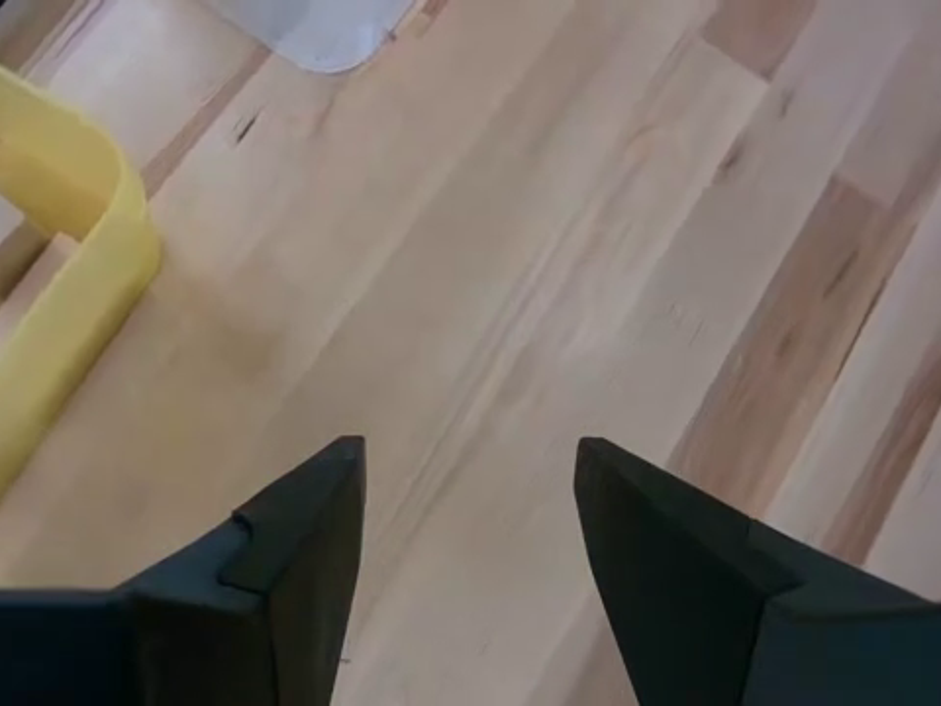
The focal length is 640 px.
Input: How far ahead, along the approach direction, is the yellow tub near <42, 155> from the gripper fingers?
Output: 0.147 m
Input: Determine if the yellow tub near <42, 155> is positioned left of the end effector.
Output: Yes
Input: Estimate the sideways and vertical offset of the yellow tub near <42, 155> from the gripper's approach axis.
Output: 0.151 m left and 0.047 m up
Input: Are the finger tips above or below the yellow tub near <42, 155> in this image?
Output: Below
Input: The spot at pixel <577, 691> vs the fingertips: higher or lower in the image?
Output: Lower
